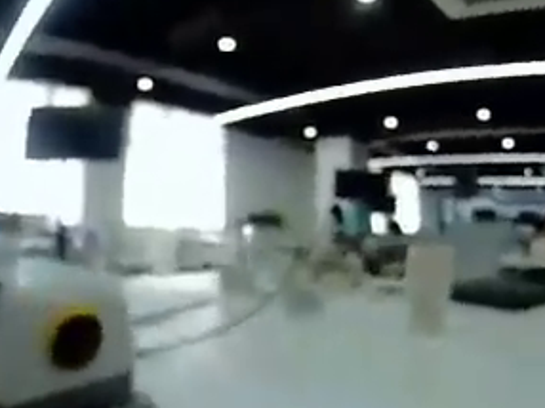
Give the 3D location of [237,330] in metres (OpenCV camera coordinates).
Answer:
(-0.050, 0.179, 0.553)

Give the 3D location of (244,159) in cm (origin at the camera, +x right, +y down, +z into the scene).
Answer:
(-39.2, -64.7, 580.2)

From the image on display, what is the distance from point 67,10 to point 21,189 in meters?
1.880

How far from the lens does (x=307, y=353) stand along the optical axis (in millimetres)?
455

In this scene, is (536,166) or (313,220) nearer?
(536,166)

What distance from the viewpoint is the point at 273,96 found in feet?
17.393

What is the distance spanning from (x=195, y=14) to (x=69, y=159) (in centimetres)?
213.3

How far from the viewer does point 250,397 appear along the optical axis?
0.319m

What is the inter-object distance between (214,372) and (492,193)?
227.78 inches

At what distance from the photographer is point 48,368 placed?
122 mm

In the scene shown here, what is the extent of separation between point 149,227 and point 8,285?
4.727 m

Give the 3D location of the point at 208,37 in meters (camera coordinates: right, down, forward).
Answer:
(-0.658, -1.765, 3.977)

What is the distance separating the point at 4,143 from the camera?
3.590 meters

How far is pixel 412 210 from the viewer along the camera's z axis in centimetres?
499.7

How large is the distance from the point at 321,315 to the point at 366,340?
16.6 centimetres

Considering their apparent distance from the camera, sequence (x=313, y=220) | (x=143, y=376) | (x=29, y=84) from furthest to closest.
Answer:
(x=313, y=220) → (x=29, y=84) → (x=143, y=376)

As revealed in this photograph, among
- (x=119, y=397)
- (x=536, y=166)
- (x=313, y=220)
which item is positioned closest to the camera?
(x=119, y=397)

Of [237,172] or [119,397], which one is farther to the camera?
[237,172]

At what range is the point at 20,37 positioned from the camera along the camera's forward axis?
301.2cm

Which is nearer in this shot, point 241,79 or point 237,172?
point 241,79

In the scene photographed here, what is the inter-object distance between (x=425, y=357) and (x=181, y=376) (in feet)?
0.944

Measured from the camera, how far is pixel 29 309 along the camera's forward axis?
0.120 meters

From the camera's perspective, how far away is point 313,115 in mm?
5943
